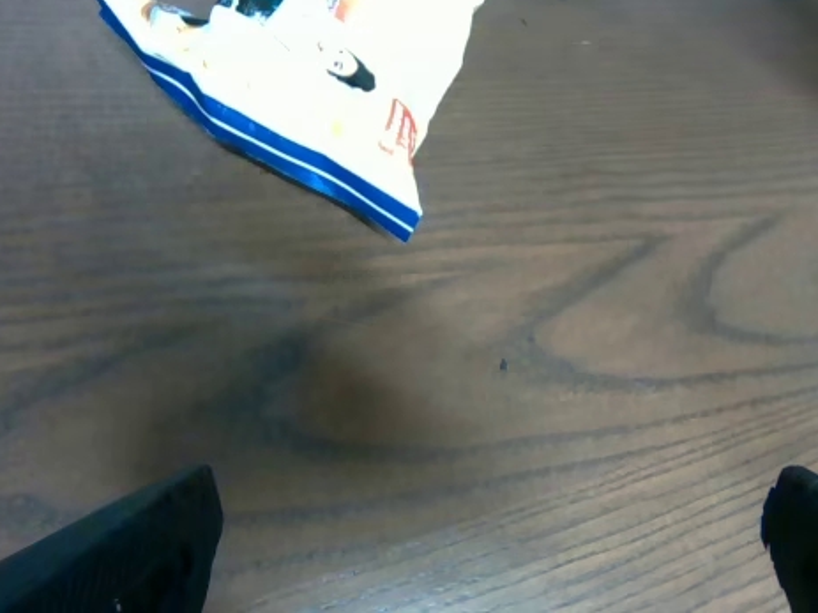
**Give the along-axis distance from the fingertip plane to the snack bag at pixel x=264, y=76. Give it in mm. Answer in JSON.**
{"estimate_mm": 136}

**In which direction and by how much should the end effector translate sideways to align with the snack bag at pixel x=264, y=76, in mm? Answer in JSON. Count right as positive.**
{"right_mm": -76}

